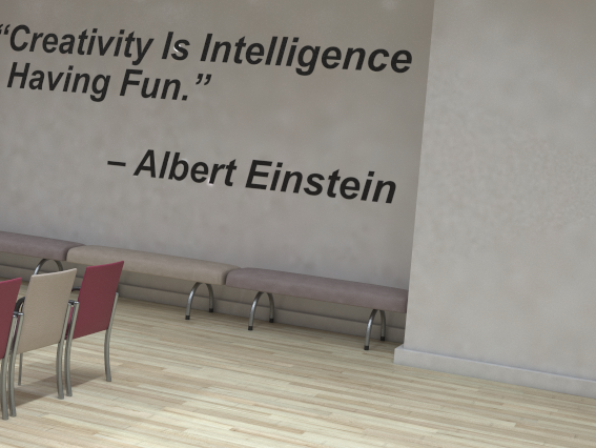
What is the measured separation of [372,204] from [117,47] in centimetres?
335

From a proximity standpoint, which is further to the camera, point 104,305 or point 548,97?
point 548,97

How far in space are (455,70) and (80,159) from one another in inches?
179

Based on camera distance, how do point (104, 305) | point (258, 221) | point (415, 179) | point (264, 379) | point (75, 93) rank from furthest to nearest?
point (75, 93), point (258, 221), point (415, 179), point (264, 379), point (104, 305)

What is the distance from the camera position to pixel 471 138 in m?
7.77

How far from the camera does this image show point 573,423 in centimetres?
672

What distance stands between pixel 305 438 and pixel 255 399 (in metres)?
0.85

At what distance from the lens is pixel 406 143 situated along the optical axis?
8867 mm

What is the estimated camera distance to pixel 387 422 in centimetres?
640

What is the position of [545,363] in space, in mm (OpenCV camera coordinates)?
(2024, 1138, 7643)

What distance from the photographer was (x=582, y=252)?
24.5 feet

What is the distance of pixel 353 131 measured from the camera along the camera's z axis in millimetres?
9072

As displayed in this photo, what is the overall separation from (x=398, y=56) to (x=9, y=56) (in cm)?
460

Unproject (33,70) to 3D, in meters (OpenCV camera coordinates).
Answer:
(-2.98, -1.72, 10.51)

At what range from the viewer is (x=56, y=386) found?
663 centimetres

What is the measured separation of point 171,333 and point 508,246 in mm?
3111

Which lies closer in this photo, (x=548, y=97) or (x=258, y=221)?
(x=548, y=97)

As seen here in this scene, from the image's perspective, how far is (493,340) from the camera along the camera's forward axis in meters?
7.80

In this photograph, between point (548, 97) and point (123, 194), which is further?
point (123, 194)

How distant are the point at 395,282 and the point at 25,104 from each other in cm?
472

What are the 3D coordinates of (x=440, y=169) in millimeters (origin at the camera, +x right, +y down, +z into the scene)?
(1218, -461, 7889)

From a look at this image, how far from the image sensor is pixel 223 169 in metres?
9.65

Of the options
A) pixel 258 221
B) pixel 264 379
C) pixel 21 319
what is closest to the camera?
pixel 21 319
